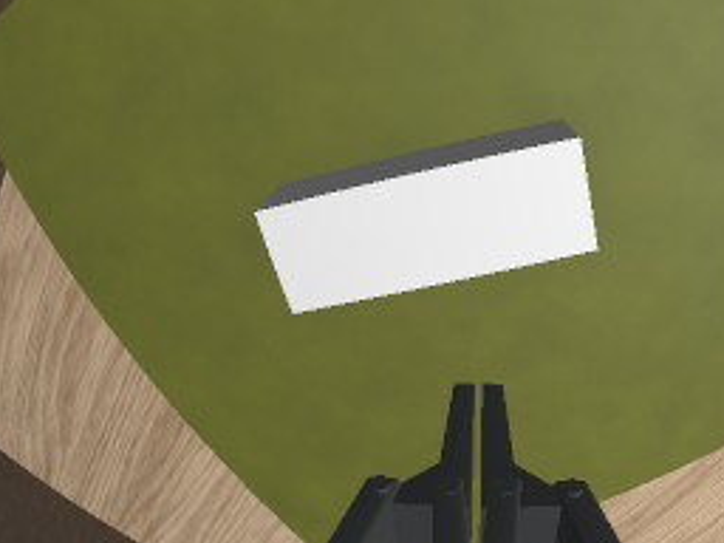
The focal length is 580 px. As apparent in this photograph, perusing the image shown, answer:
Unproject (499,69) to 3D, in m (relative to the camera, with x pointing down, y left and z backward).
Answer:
(-0.087, -0.057, -0.232)

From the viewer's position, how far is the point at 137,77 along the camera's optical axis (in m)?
0.258

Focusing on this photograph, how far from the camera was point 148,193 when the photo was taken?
28.3cm

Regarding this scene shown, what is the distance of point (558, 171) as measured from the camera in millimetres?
212

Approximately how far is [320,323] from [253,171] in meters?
0.086

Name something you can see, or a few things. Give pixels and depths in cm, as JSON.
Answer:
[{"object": "block", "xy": [431, 216], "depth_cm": 22.8}]

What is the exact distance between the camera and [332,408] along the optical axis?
0.326 meters

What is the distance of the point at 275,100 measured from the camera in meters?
0.253

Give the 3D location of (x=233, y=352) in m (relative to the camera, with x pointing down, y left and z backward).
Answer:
(0.045, 0.073, -0.318)

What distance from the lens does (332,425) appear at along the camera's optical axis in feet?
1.090

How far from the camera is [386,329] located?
0.297 m

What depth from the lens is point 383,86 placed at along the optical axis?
243 mm
